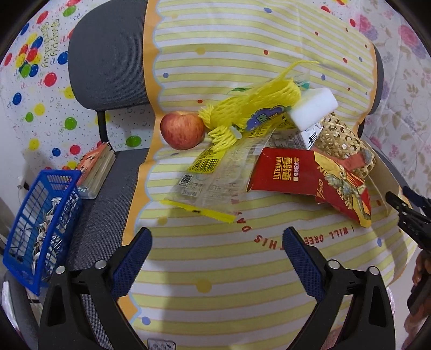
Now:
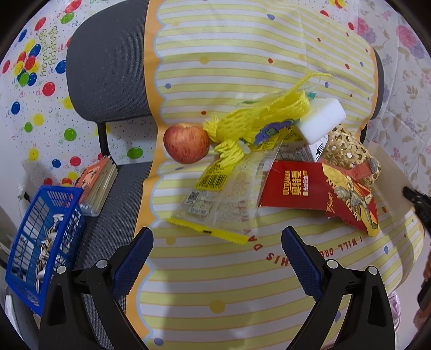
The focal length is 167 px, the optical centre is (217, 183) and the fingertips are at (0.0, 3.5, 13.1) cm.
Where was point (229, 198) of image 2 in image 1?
[219, 180]
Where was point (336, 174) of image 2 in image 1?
[328, 162]
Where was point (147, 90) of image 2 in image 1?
[146, 79]
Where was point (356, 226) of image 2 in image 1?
[348, 215]
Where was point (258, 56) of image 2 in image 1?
[254, 48]
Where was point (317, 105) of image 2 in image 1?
[309, 94]
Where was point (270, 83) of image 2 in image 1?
[265, 74]
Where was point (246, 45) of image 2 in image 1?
[242, 37]
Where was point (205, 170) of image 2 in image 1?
[199, 155]
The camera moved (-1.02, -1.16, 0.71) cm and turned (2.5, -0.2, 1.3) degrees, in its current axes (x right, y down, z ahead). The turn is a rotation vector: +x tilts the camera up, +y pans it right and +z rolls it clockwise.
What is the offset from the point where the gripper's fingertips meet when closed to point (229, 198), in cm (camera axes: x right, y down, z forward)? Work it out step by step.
Match in image 1: (219, 180)
Lens distortion: small
With the camera's turn undone = (219, 180) rotated by (-2.5, 0.2, -1.3) degrees = (220, 187)
Disparity in y = 187 - 198 = -11 px
Pixels from centre = 187 - 183 = 4 px
Depth = (focal length · move down - pixels from centre · move ahead) / disparity = (167 · (-1.16) - 4 · 0.71) / (-11) = (-193.72 - 2.84) / (-11) = -196.56 / (-11) = 17.9 cm
Right of the camera = (x - centre x) · depth / focal length = (229 - 217) · 17.9 / 167 = 1.3 cm
Down from the camera = (y - centre y) · depth / focal length = (198 - 183) · 17.9 / 167 = 1.6 cm
From the fingertips = (right, down, depth) - fingertips = (1.3, 1.6, 17.9) - (0.0, 3.5, 13.1) = (1.3, -1.9, 4.8) cm
Between the fingers? no
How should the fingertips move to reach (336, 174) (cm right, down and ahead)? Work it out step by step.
Match in image 1: (328, 162)
Lens distortion: too large to triangulate
Depth by eye ≈ 19.1 cm
Right of the camera ≈ 16.9 cm
Down from the camera ≈ -1.3 cm
From the fingertips = (right, down, depth) - fingertips = (16.9, -1.3, 19.1) - (0.0, 3.5, 13.1) = (16.9, -4.8, 6.0) cm
Between the fingers? no
